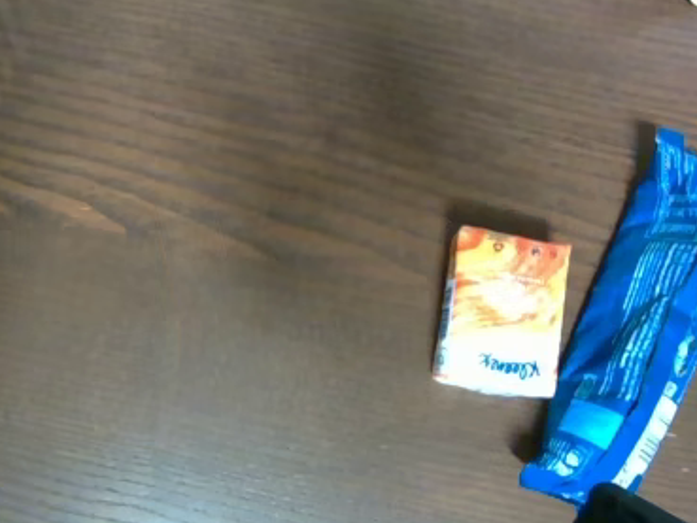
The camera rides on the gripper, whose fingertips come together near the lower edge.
What lateral offset separates the blue packet from the gripper's fingertips (cm)?
16.7 centimeters to the right

How far forward until the jaws are level with the blue packet (cm)?
17.8 centimeters

